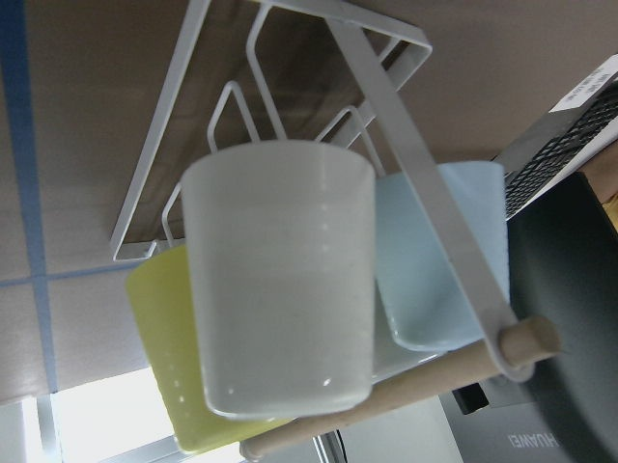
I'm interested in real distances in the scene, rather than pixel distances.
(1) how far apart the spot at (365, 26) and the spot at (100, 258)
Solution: 26.1 centimeters.
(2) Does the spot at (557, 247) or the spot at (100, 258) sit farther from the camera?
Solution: The spot at (557, 247).
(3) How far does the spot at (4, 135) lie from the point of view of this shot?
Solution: 21.1 centimeters.
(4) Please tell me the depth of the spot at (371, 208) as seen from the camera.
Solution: 15.2 centimeters.
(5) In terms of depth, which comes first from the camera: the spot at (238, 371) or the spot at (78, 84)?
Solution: The spot at (238, 371).
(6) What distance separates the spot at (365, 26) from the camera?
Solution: 21.4 centimeters.
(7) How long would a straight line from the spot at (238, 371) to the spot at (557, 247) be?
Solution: 49.4 centimeters.
